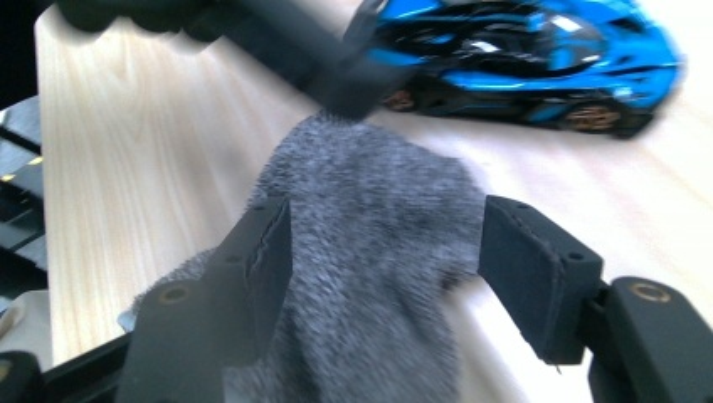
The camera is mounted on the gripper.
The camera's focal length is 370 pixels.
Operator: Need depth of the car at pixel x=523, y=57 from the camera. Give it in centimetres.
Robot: 16.1 cm.
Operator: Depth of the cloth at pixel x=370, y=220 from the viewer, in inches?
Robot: 6.4 in.
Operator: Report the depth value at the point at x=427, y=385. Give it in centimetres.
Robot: 11.8 cm.
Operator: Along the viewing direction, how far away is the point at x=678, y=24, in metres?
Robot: 0.182 m.
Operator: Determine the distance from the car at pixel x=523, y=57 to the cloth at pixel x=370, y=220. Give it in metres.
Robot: 0.099 m.
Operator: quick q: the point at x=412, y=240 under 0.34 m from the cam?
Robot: Yes.
